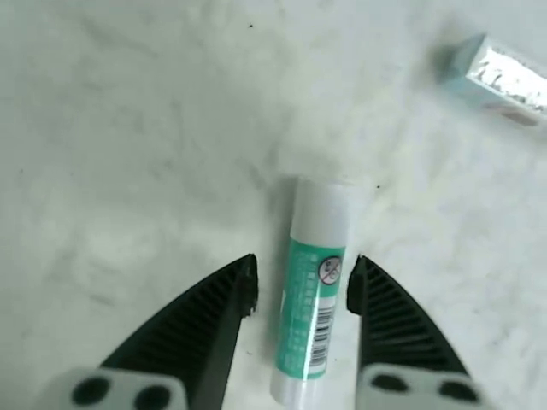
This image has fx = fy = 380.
As the crow flies, the small wrapped eraser at 504,76 to the green-and-white glue stick at 312,291 is eleven centimetres.
The segment joining the point at 19,359 and the point at 18,221 has a length of six centimetres.
In camera coordinates, the green-and-white glue stick at 312,291 has a depth of fourteen centimetres.
Of the point at 379,352 and the small wrapped eraser at 504,76, the one farther from the camera is the small wrapped eraser at 504,76.
As far as I can tell, the point at 61,54 is thirteen centimetres from the camera.
